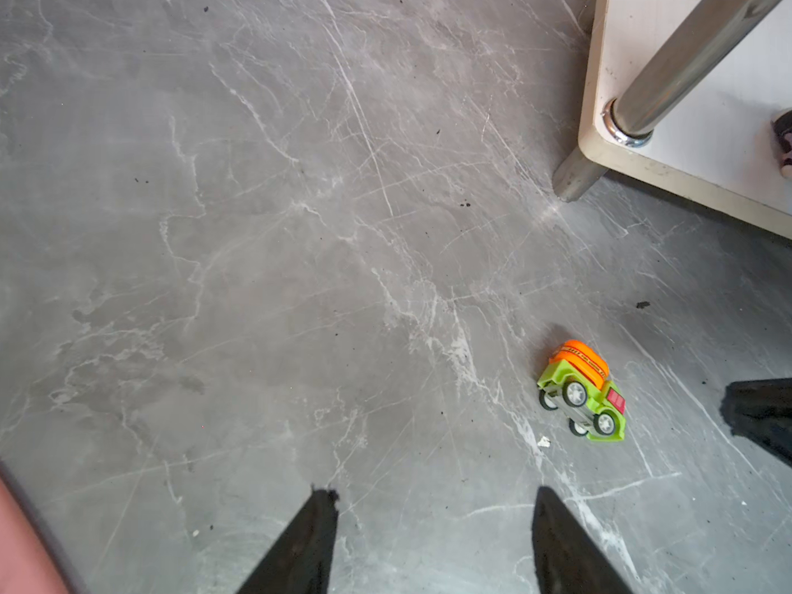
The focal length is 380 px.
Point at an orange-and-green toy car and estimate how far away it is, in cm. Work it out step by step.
Position in the image: (576, 384)
Endpoints: (568, 419), (608, 373)
Apparent size = sqrt((608 - 568)^2 + (419 - 373)^2) = 61 px
Actual size: about 3.4 cm
Depth = focal length * actual size / apparent size = 380 * 3.4 / 61 = 21.2 cm
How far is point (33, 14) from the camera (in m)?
0.227
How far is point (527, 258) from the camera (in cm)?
25.0
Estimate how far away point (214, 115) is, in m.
0.233
